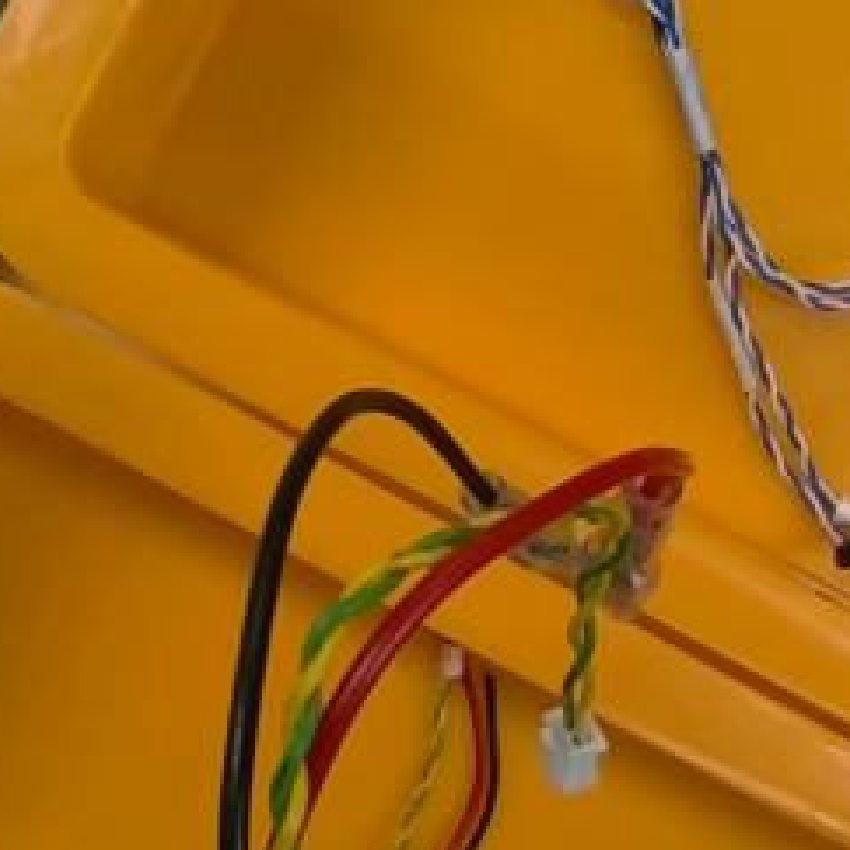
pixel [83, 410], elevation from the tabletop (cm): 6.4
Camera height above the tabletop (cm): 26.7
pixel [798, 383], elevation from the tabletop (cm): 0.0
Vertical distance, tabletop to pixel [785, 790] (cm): 6.2
